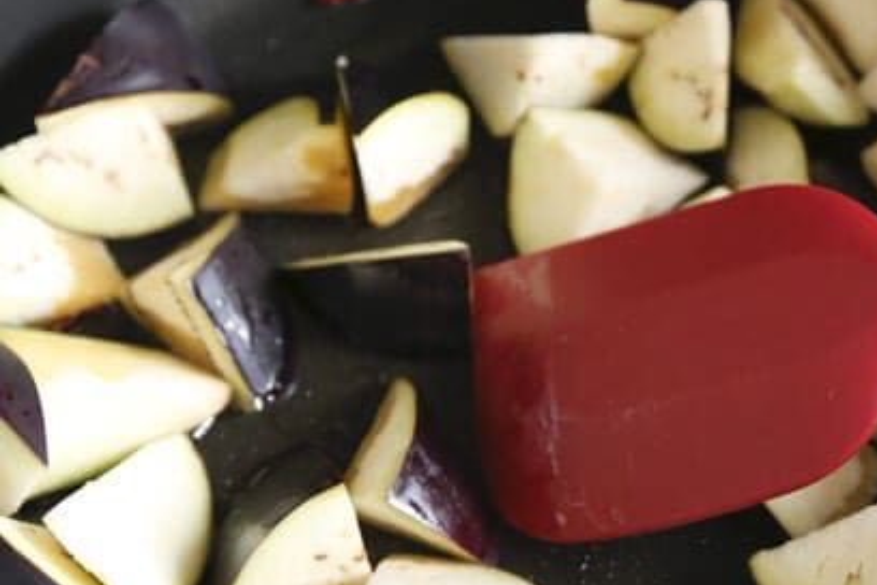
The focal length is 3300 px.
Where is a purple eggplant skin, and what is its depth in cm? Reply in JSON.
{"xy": [392, 300], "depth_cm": 69.3}
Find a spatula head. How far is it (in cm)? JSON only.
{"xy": [688, 360], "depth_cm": 66.5}
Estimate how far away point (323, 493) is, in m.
0.67
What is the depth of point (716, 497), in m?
0.66
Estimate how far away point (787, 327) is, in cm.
66.1
